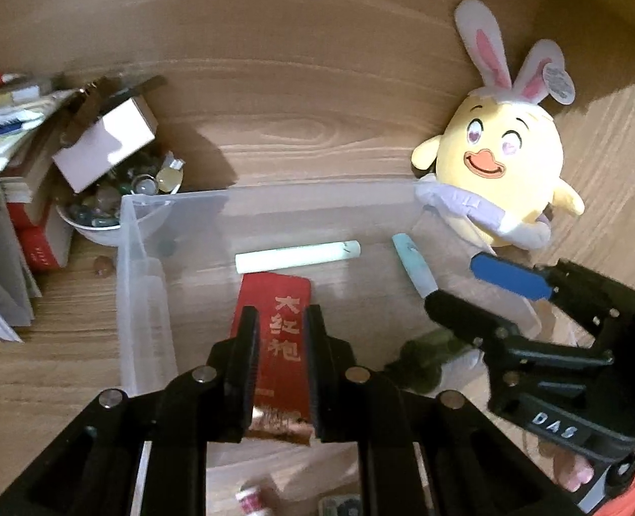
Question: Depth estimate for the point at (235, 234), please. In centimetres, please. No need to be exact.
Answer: 22 centimetres

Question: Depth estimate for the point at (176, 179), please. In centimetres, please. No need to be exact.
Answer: 21 centimetres

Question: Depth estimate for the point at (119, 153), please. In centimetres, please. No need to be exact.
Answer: 17 centimetres

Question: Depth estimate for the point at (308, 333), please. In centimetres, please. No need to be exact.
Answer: 10 centimetres

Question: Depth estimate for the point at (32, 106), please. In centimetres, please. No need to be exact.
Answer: 10 centimetres

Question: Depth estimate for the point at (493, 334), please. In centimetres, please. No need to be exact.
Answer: 12 centimetres

